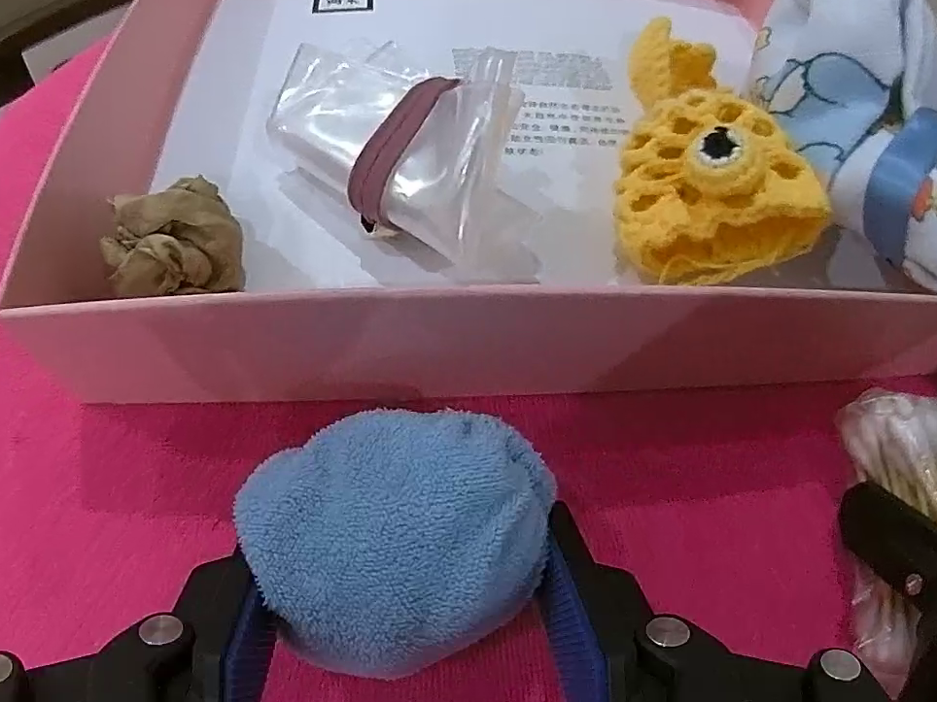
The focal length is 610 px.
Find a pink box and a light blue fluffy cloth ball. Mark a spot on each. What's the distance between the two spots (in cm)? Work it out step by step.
Pink box: at (523, 337), depth ≈ 12.7 cm
Light blue fluffy cloth ball: at (394, 539), depth ≈ 9.0 cm
Offset across the image ≈ 4.2 cm
Depth offset = 12.7 - 9.0 = 3.7 cm
Straight-line distance = sqrt(offset across the image^2 + depth offset^2) = sqrt(4.2^2 + 3.7^2) = 5.6 cm
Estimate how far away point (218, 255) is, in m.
0.140
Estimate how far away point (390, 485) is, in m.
0.095
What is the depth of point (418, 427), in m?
0.103
